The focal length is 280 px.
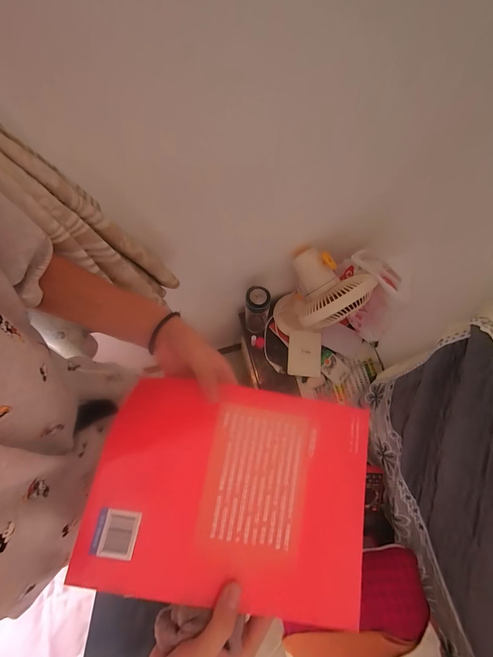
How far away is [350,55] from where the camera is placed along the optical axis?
224 mm

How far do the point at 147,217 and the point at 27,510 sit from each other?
18.43 inches

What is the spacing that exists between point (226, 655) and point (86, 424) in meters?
0.318

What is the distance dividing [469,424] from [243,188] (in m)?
0.588

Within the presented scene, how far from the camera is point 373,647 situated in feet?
1.772

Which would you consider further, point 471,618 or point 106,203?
point 471,618

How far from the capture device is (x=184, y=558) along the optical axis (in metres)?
0.271

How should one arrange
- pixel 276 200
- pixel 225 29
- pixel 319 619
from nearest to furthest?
1. pixel 225 29
2. pixel 319 619
3. pixel 276 200

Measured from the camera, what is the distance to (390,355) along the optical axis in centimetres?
89.7

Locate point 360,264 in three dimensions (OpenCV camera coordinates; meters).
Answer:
(0.318, -0.177, 0.773)

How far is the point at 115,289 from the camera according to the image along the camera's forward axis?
0.338 metres

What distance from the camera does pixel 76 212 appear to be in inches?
14.52

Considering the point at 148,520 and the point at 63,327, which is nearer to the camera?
the point at 148,520

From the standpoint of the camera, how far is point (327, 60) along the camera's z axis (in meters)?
0.219

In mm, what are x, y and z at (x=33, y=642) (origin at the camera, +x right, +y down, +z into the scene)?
(-519, 765, 677)

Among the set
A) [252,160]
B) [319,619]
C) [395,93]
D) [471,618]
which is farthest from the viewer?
[471,618]

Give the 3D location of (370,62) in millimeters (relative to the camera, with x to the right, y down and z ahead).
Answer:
(108, -231, 241)

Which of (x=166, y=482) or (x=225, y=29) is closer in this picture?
(x=225, y=29)

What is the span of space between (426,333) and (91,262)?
2.824 feet

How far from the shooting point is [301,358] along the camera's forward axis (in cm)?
90.4

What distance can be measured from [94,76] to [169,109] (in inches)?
2.67

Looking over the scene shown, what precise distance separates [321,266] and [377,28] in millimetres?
547

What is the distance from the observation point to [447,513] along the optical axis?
58.8 cm
